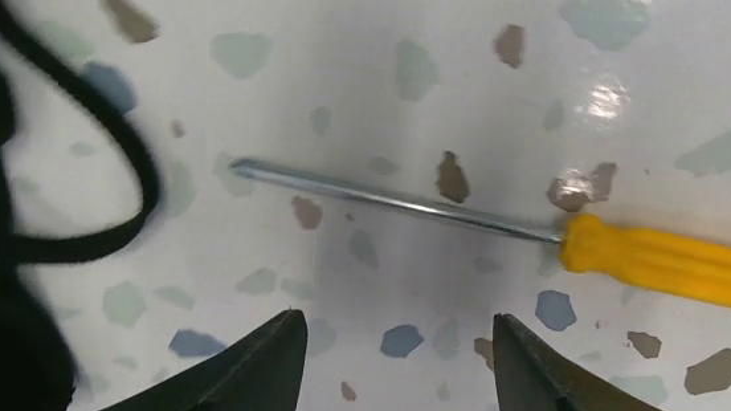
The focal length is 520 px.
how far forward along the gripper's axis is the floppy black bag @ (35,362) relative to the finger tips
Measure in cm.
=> 0.6
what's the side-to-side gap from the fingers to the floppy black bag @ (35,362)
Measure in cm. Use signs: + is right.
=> -12.8
